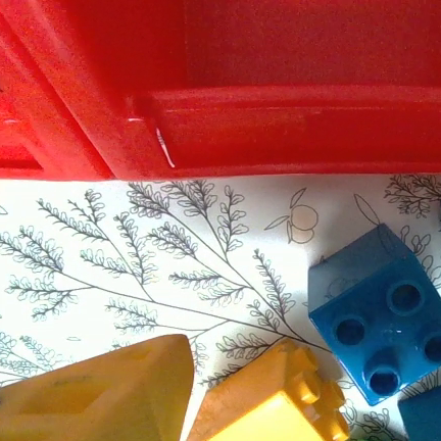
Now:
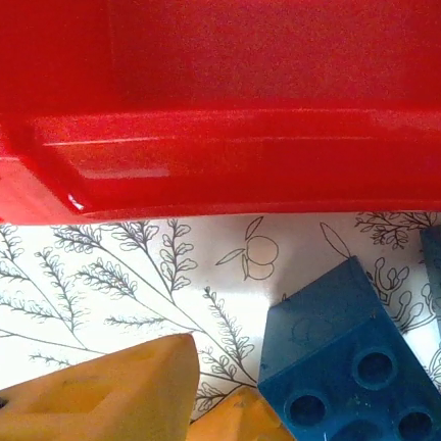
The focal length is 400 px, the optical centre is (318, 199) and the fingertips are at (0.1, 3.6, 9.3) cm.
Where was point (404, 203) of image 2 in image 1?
[428, 166]
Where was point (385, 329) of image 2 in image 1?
[414, 268]
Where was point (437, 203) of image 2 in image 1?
out of view
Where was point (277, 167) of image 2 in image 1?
[328, 133]
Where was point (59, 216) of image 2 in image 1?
[156, 173]
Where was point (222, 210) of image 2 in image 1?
[280, 170]
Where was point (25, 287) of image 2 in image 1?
[104, 246]
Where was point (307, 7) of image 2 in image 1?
[345, 11]
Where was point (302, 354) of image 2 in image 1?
[346, 290]
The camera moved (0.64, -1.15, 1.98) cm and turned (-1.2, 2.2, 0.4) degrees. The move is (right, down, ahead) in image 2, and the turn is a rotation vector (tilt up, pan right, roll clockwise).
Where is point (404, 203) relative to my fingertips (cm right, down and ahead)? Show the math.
In image 1: (428, 166)
Lens distortion: small
With the camera's turn undone = (428, 166) rotated by (1.2, -2.2, -0.4) degrees = (412, 157)
Parallax in y = 157 - 203 = -46 px
Pixels from centre = 157 - 199 = -42 px
Depth = (focal length * move down - pixels from centre * move ahead) / parallax = (400 * (-1.15) - (-42) * 1.98) / (-46) = (-460 - (-83.16)) / (-46) = -376.84 / (-46) = 8.2 cm
Right of the camera = (x - centre x) * depth / focal length = (404 - 318) * 8.2 / 400 = 1.8 cm
Down from the camera = (y - centre y) * depth / focal length = (203 - 199) * 8.2 / 400 = 0.1 cm
From the fingertips = (right, down, depth) - fingertips = (1.8, 0.1, 8.2) - (0.1, 3.6, 9.3) = (1.7, -3.5, -1.1) cm
Would the fingertips close on that exact spot? no
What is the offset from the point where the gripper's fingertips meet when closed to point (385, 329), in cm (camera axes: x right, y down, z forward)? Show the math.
In image 1: (414, 268)
Lens distortion: small
With the camera's turn undone = (414, 268) rotated by (1.2, -2.2, -0.4) degrees = (398, 258)
Parallax in y = 258 - 329 = -71 px
Pixels from centre = 258 - 199 = 59 px
Depth = (focal length * move down - pixels from centre * move ahead) / parallax = (400 * (-1.15) - 59 * 1.98) / (-71) = (-460 - 116.82) / (-71) = -576.82 / (-71) = 8.1 cm
Right of the camera = (x - centre x) * depth / focal length = (385 - 318) * 8.1 / 400 = 1.4 cm
Down from the camera = (y - centre y) * depth / focal length = (329 - 199) * 8.1 / 400 = 2.6 cm
From the fingertips = (right, down, depth) - fingertips = (1.4, 2.6, 8.1) - (0.1, 3.6, 9.3) = (1.3, -1.0, -1.2) cm
Would the fingertips close on that exact spot? maybe
